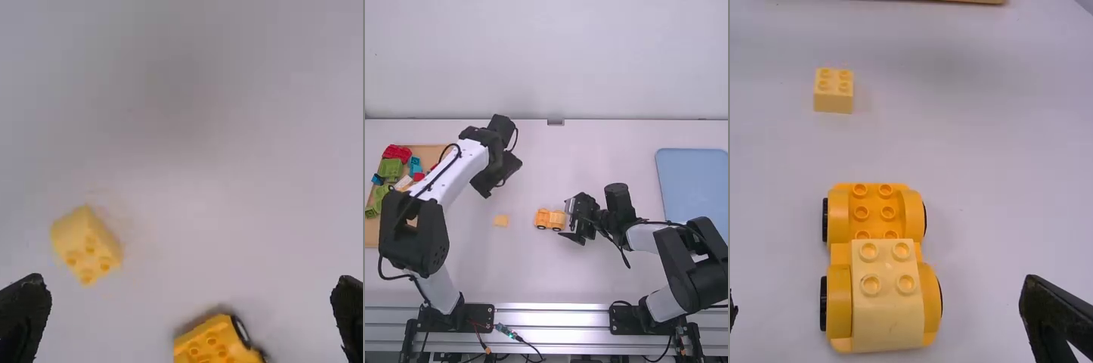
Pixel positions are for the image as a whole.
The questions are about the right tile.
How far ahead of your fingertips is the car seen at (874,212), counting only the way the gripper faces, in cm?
~8.4 cm.
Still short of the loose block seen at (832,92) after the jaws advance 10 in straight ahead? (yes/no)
No.
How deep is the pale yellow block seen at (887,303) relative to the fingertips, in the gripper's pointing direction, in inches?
~1.0 in.
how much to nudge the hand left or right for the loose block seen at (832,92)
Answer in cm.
Left by 3.5 cm.
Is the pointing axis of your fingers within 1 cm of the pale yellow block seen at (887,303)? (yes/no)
No.
